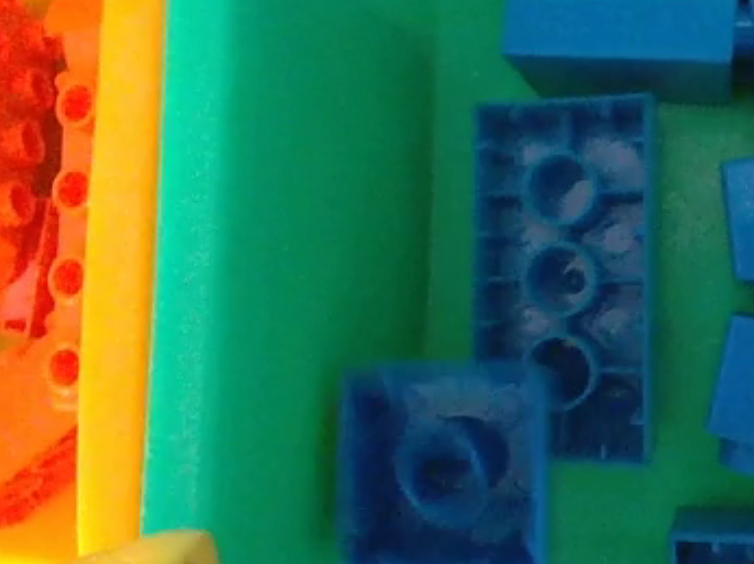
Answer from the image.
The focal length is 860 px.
the binned blue brick located at x=563, y=168 est. width: 0.031 m.
length of the binned blue brick located at x=563, y=168: 0.062 m.
depth to the binned blue brick located at x=563, y=168: 0.152 m.
